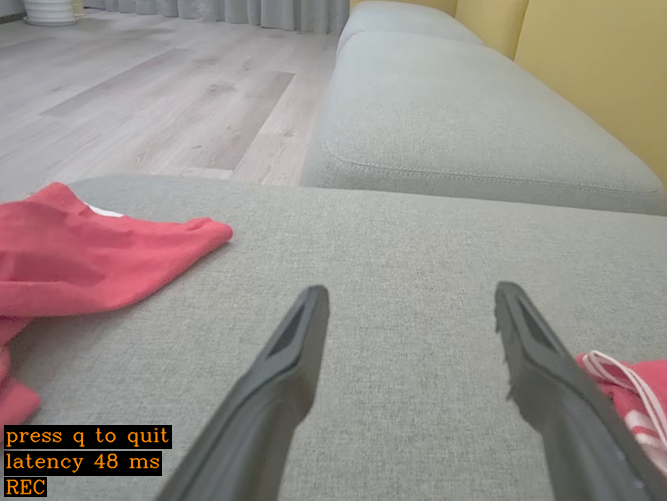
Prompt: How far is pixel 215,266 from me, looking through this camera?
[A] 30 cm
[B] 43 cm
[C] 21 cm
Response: A

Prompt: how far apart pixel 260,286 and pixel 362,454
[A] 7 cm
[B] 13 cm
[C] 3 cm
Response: B

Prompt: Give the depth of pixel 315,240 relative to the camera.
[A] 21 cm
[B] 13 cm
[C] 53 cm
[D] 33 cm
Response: D

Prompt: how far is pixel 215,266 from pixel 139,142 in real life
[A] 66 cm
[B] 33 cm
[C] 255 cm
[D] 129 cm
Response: D

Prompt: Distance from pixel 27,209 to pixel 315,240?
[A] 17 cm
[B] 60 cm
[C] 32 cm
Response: A

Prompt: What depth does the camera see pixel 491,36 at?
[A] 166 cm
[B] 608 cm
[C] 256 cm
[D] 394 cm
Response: A

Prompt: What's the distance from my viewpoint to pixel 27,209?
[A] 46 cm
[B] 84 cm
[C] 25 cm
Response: C

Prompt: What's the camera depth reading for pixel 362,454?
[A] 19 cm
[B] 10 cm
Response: A

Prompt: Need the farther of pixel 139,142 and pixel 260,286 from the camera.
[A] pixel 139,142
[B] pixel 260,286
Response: A

